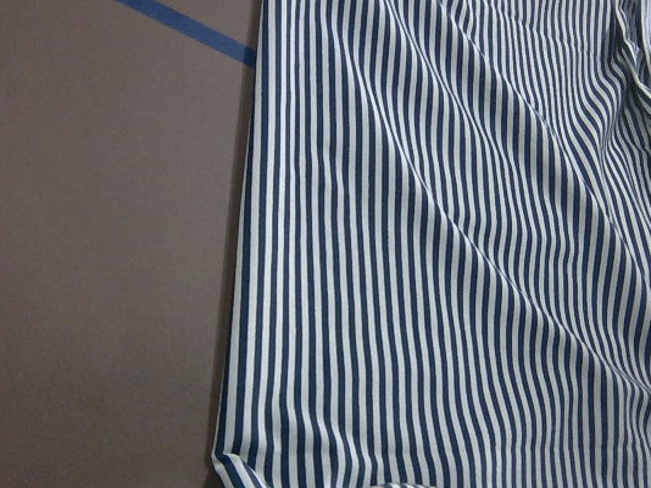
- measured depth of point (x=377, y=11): 30 cm
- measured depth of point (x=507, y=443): 25 cm
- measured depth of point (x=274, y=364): 22 cm
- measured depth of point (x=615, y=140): 37 cm
